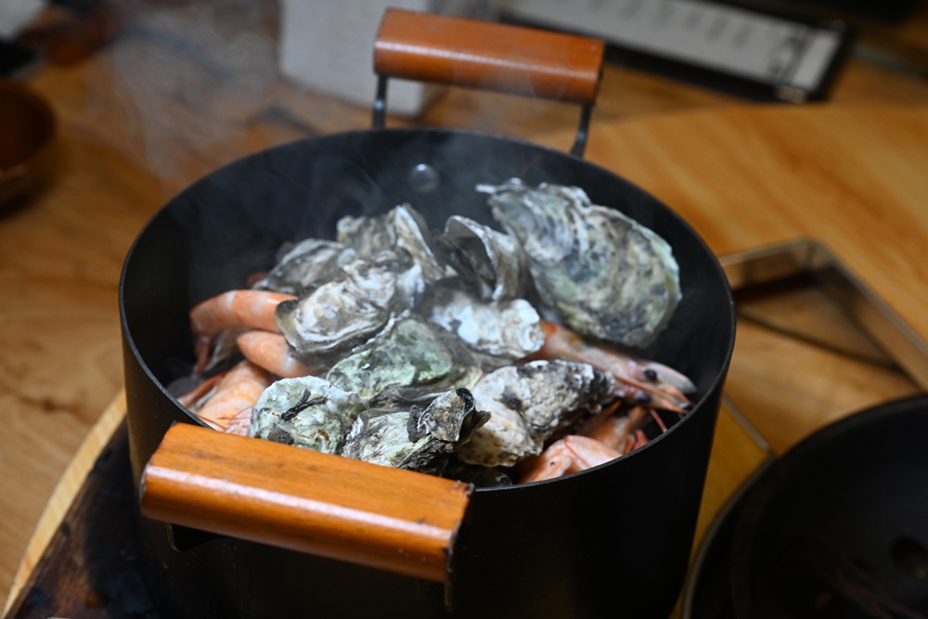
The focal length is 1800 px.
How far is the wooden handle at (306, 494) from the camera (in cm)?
57.5
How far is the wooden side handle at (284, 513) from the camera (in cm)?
57.5
